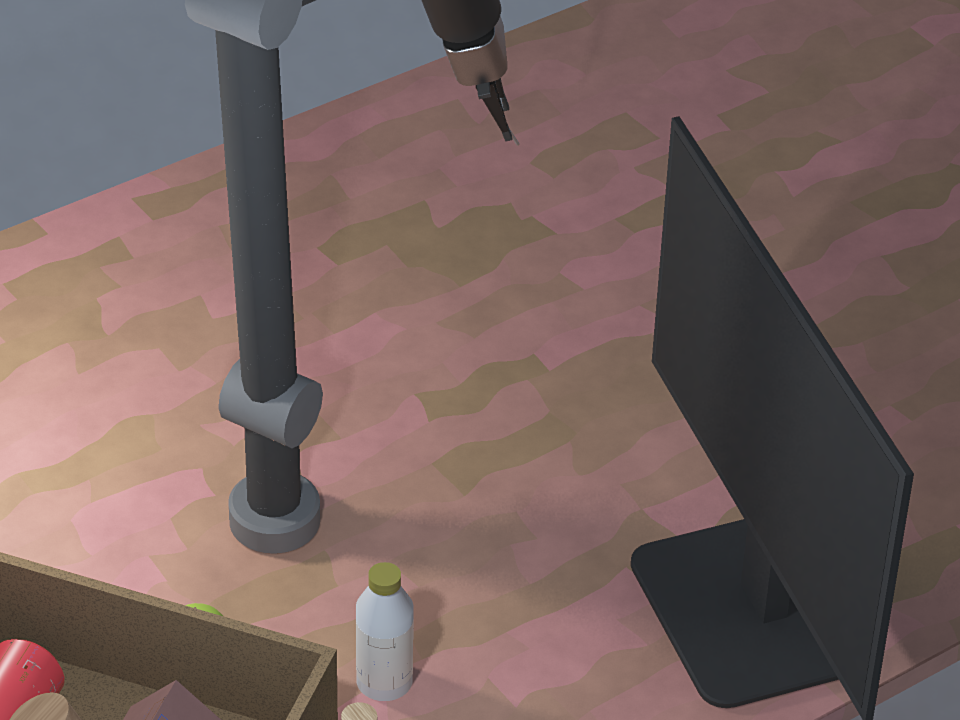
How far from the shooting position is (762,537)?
2.849 m

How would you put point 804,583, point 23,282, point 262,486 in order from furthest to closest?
point 23,282
point 262,486
point 804,583

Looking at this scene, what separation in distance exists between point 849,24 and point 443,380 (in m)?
0.804

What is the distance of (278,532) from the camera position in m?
2.973

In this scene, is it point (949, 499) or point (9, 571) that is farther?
point (949, 499)

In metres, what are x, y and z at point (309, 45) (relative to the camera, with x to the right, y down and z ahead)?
(-0.282, -0.520, 5.039)

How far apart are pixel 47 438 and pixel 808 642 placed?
2.637ft

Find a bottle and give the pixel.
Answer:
(384, 635)

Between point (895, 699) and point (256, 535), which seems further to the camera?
point (895, 699)

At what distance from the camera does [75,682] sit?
2.863 m

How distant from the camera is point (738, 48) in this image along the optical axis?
3.627 m

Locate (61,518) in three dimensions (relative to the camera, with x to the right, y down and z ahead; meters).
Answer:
(-0.416, 0.157, 3.025)

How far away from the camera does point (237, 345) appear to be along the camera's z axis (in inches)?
126.75

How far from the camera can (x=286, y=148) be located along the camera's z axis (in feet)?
11.375

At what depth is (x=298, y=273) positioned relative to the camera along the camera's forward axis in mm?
3307

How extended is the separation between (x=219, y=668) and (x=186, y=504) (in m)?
0.282

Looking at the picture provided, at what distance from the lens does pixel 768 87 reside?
11.719 feet

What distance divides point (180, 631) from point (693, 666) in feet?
1.601
